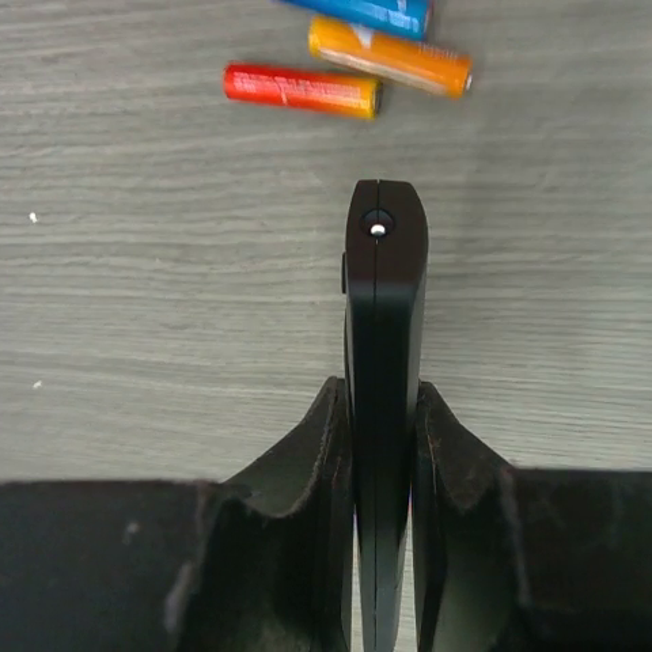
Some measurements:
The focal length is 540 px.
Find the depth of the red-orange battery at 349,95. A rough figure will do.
The depth of the red-orange battery at 349,95 is 14 cm.

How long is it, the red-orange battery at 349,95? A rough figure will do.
At full length, the red-orange battery at 349,95 measures close to 4 cm.

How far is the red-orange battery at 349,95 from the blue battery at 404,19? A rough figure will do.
The red-orange battery at 349,95 and the blue battery at 404,19 sit about 2 cm from each other.

